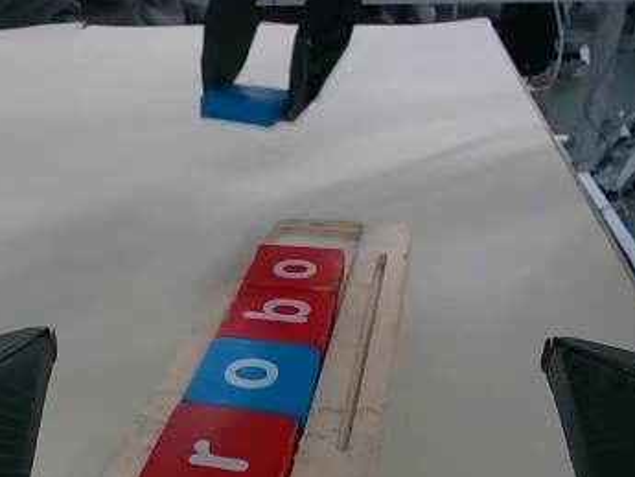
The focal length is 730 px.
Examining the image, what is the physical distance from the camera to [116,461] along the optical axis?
0.545 feet

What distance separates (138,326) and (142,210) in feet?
0.31

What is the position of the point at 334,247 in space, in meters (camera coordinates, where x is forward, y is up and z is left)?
(0.280, -0.004, -0.006)

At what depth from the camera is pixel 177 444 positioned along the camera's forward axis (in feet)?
0.54

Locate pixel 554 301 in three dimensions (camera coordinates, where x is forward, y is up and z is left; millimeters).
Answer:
(250, -22, -79)

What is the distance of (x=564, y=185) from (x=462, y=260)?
0.346 feet

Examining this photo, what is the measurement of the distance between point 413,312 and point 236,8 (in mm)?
164

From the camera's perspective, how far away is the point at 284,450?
0.16m

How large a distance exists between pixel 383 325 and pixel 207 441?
0.258 ft

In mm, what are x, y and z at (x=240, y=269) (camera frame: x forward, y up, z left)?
(266, -12, 29)

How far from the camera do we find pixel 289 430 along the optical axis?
171mm

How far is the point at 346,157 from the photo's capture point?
0.38 m

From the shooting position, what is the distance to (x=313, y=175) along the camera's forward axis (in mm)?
353

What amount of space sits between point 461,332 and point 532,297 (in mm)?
37

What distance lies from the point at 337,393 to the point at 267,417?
0.082 ft

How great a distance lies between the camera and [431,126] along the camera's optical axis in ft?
1.43

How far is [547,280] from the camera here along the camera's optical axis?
264mm

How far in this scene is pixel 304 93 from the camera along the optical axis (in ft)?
1.02
